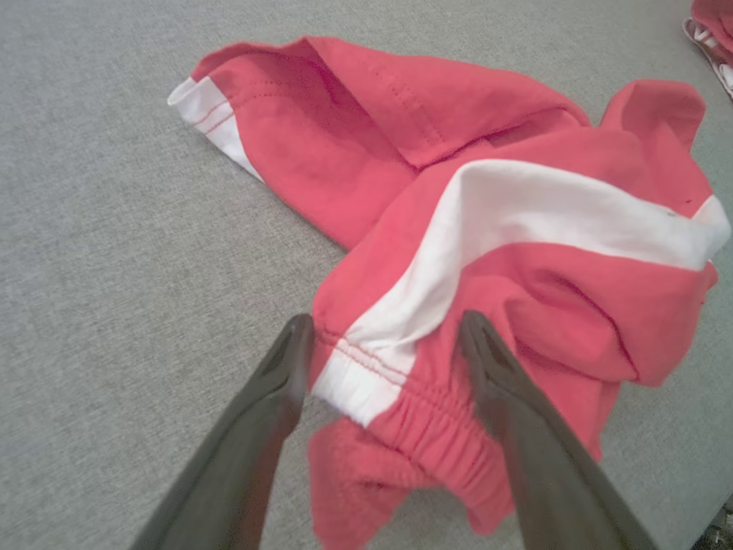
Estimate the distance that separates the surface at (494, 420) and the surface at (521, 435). Approximately 0.4 inches
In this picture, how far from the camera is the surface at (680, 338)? Approximately 4.3 inches
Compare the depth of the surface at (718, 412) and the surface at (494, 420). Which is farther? The surface at (718, 412)
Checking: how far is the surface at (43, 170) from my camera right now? Approximately 6.3 inches
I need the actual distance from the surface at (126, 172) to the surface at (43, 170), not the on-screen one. Approximately 1.3 inches
